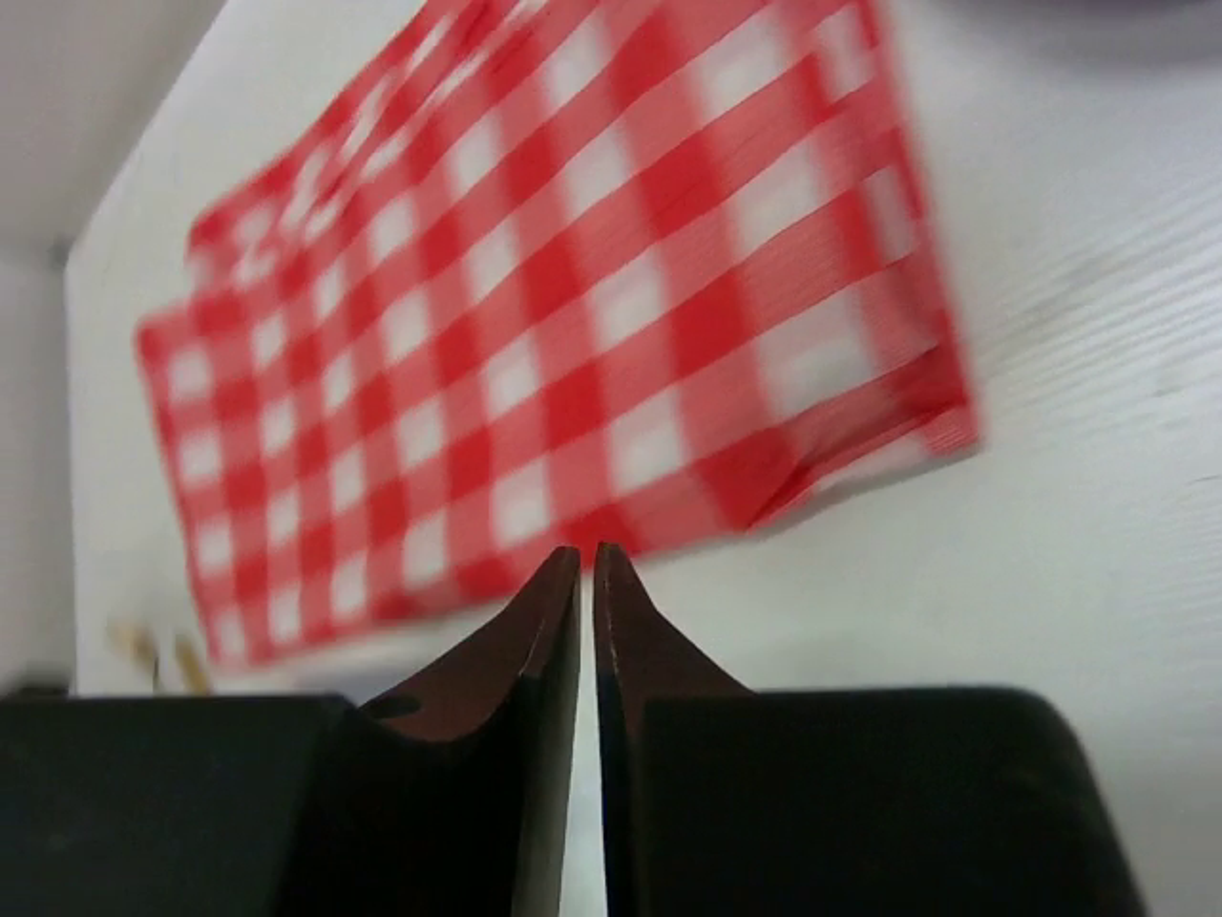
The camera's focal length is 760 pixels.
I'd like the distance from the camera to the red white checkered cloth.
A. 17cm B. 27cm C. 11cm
B

